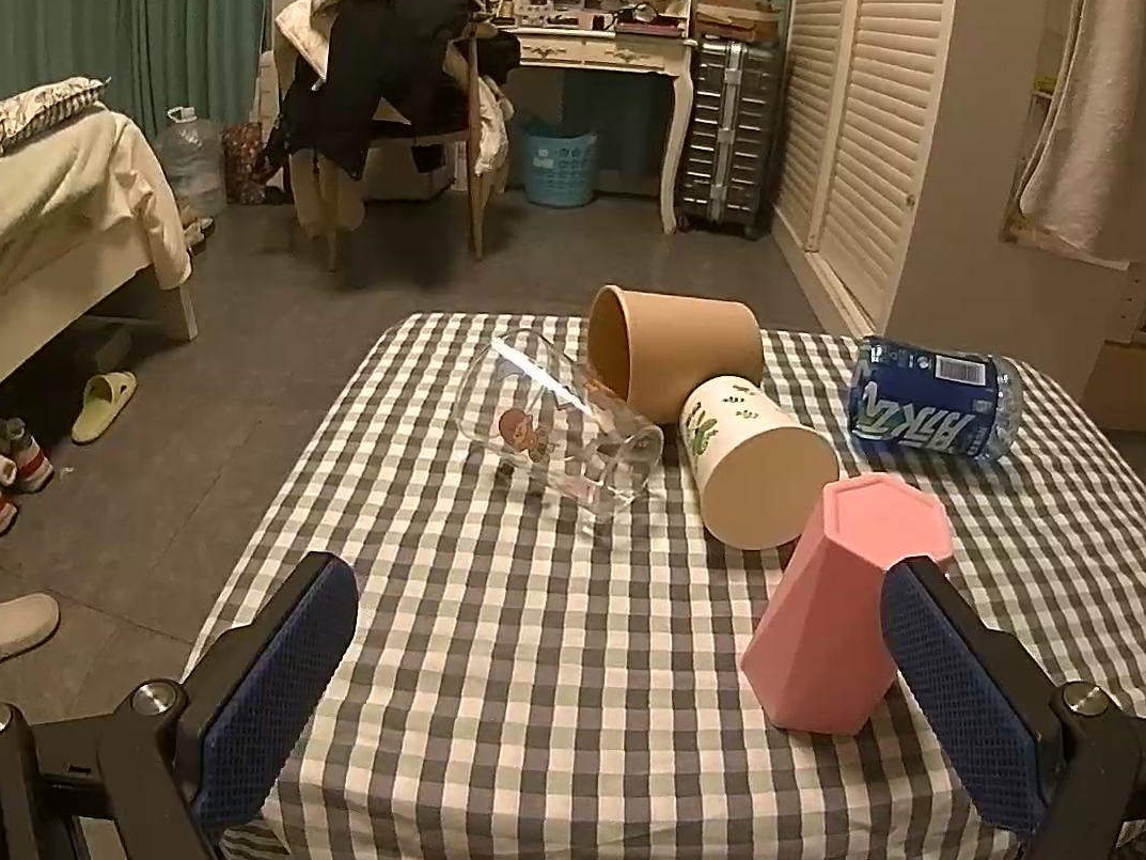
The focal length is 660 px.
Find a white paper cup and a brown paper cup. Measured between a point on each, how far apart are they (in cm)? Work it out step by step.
White paper cup: at (763, 471), depth ≈ 30.1 cm
Brown paper cup: at (656, 350), depth ≈ 36.0 cm
Offset in the image plane ≈ 7.5 cm
Depth offset = 36.0 - 30.1 = 5.9 cm
Total distance = √(offset in the image plane² + depth offset²) = √(7.5² + 5.9²) = 9.5 cm
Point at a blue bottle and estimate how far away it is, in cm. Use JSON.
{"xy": [911, 399], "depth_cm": 36.9}
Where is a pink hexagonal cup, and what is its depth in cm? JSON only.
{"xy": [816, 663], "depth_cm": 21.2}
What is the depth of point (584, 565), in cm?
30.3
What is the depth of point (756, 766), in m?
0.21
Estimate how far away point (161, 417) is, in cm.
113.9
